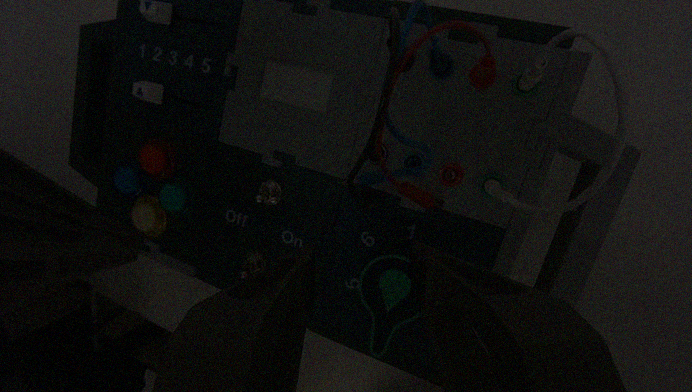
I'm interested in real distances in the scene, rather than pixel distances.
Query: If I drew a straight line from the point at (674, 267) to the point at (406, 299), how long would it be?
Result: 20.6 centimetres
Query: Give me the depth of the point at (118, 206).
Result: 28.6 centimetres
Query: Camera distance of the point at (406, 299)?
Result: 19.8 centimetres
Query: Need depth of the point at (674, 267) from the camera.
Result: 24.5 centimetres
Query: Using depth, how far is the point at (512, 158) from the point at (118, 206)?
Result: 29.7 centimetres
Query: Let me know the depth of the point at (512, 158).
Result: 19.1 centimetres
